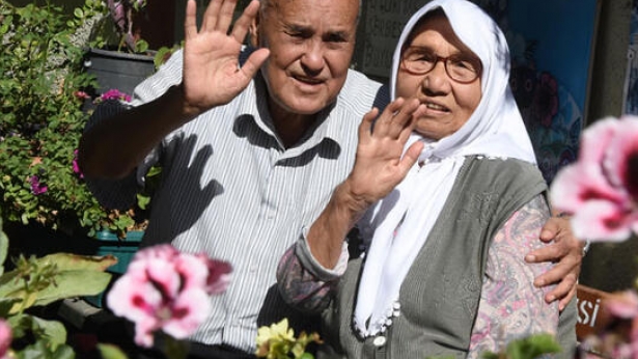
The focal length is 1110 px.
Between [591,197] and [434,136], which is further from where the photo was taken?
[434,136]

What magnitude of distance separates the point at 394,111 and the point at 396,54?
1.56ft

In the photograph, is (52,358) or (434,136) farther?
(434,136)

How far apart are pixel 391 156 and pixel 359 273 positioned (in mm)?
394

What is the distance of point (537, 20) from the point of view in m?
4.99

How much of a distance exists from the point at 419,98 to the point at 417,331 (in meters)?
0.58

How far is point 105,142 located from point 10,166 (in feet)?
7.44

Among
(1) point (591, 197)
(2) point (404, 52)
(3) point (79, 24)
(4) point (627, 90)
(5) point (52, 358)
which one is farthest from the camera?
(3) point (79, 24)

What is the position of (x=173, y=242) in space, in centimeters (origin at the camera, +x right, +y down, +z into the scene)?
(-37, 16, 285)

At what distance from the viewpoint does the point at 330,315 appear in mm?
2595

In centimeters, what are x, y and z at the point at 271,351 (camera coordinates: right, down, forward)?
(-6, 23, 147)

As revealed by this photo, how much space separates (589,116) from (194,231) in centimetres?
241

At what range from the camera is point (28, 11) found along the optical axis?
221 inches

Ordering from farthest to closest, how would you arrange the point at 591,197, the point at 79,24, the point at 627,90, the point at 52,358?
the point at 79,24 > the point at 627,90 > the point at 52,358 > the point at 591,197

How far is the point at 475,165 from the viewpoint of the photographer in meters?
2.61

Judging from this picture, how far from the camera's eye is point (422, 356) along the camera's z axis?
238 cm

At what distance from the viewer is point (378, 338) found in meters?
2.44

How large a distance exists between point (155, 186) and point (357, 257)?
91.6 inches

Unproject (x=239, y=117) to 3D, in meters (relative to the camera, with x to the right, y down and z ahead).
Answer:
(-0.21, -0.16, 2.89)

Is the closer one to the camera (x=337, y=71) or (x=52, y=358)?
(x=52, y=358)

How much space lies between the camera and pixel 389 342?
243 centimetres

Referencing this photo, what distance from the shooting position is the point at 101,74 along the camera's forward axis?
18.8 feet

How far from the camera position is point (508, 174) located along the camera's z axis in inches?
100
